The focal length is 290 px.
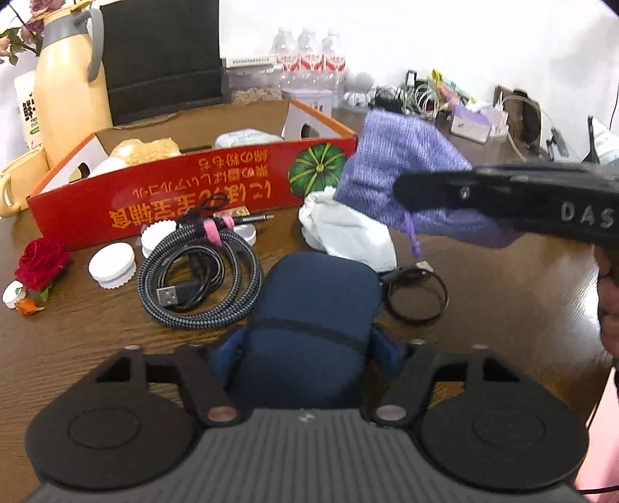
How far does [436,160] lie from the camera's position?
133mm

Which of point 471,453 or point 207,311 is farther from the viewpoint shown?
point 207,311

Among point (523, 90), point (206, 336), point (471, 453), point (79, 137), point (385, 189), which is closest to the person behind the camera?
point (471, 453)

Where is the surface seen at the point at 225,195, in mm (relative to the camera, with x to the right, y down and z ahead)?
(-74, -56, 249)

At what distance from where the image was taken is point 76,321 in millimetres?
162

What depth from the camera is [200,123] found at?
0.391 metres

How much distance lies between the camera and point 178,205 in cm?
23.8

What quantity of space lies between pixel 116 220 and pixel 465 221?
270 mm

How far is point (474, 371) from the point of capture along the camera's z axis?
0.074 meters

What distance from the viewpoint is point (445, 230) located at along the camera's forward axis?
0.454 ft

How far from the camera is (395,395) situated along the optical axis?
68 mm

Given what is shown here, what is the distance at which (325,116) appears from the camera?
12.43 inches

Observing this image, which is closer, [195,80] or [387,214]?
[387,214]

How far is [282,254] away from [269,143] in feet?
0.311

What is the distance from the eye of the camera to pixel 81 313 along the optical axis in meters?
0.168

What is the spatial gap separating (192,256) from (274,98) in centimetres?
48.0

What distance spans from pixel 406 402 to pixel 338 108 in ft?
2.546

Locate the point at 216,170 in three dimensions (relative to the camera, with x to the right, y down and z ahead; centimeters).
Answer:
(-7.8, -7.4, 23.0)

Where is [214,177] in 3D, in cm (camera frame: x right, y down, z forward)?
(-8.1, -6.9, 23.3)

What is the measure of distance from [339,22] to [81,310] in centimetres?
81.1

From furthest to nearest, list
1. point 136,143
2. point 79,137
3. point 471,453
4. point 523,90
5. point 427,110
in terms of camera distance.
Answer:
point 523,90 → point 427,110 → point 79,137 → point 136,143 → point 471,453

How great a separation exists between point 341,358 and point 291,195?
0.186 meters

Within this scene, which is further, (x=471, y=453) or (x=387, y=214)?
(x=387, y=214)
